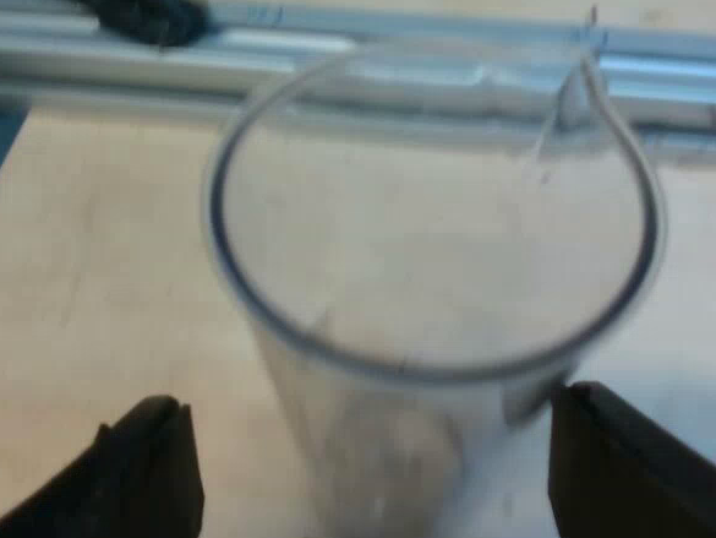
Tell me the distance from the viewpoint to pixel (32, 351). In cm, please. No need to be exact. Pixel (32, 351) has a depth from the camera of 20 cm.
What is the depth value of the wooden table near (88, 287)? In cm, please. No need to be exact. The depth at the wooden table near (88, 287) is 21 cm.
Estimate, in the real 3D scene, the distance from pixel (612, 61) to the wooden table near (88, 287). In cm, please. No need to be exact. In the real scene, pixel (612, 61) and the wooden table near (88, 287) are separated by 17 cm, point to point.
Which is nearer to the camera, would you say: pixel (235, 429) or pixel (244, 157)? Pixel (235, 429) and pixel (244, 157) differ in depth, and the closer of them is pixel (235, 429).
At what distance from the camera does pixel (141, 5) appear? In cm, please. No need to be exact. The depth at pixel (141, 5) is 22 cm.
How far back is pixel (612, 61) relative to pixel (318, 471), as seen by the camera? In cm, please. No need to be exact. Taking pixel (318, 471) as the reference, pixel (612, 61) is farther away by 4 cm.
